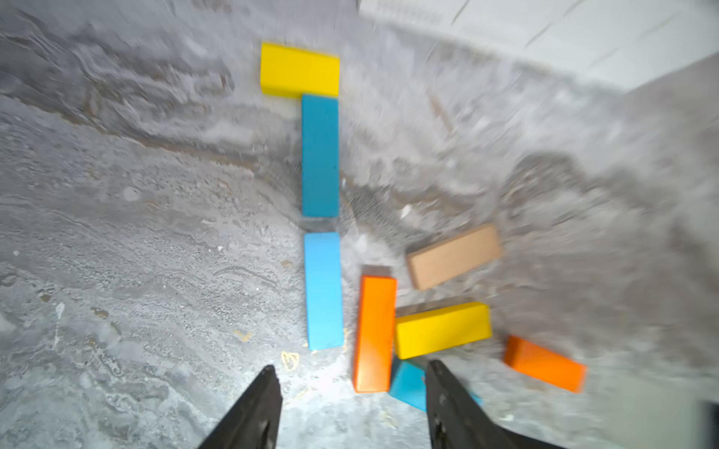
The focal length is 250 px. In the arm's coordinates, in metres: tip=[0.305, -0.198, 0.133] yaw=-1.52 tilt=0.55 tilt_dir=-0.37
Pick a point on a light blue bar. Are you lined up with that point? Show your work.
Light blue bar: at (324, 289)
Going straight down, the gripper lands at: (320, 302)
Offset right in the image ≈ 0.002 m
Offset up in the image ≈ 0.009 m
Image right, in the arm's axes = (cos(yaw), sin(yaw)) = (cos(-1.52), sin(-1.52)) = (0.051, -0.999)
Image up, in the arm's axes = (-sin(yaw), cos(yaw)) = (0.999, 0.051)
Move = offset right · image right + offset up · image up = 0.002 · (0.051, -0.999) + 0.009 · (0.999, 0.051) = (0.009, -0.002) m
Goal = tip + move = (0.305, -0.198) + (0.009, -0.002) = (0.314, -0.200) m
Distance to move = √(0.009² + (-0.002)²) = 0.009 m
Lined up (within 0.02 m)? 0.009 < 0.02, so yes
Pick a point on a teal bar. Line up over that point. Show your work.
Teal bar: at (320, 155)
Going straight down, the gripper lands at: (320, 302)
Offset right in the image ≈ -0.001 m
Offset up in the image ≈ 0.106 m
Image right, in the arm's axes = (cos(yaw), sin(yaw)) = (cos(-1.52), sin(-1.52)) = (0.051, -0.999)
Image up, in the arm's axes = (-sin(yaw), cos(yaw)) = (0.999, 0.051)
Move = offset right · image right + offset up · image up = -0.001 · (0.051, -0.999) + 0.106 · (0.999, 0.051) = (0.106, 0.006) m
Goal = tip + move = (0.305, -0.198) + (0.106, 0.006) = (0.411, -0.192) m
Distance to move = √(0.106² + 0.006²) = 0.106 m
Lined up to begin with (within 0.02 m)? 0.106 ≥ 0.02, so no
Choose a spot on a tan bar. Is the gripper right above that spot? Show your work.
Tan bar: at (452, 256)
Going straight down, the gripper lands at: (320, 302)
Offset right in the image ≈ 0.116 m
Offset up in the image ≈ 0.031 m
Image right, in the arm's axes = (cos(yaw), sin(yaw)) = (cos(-1.52), sin(-1.52)) = (0.051, -0.999)
Image up, in the arm's axes = (-sin(yaw), cos(yaw)) = (0.999, 0.051)
Move = offset right · image right + offset up · image up = 0.116 · (0.051, -0.999) + 0.031 · (0.999, 0.051) = (0.037, -0.114) m
Goal = tip + move = (0.305, -0.198) + (0.037, -0.114) = (0.342, -0.312) m
Distance to move = √(0.037² + (-0.114)²) = 0.120 m
Lined up (within 0.02 m)? 0.120 ≥ 0.02, so no
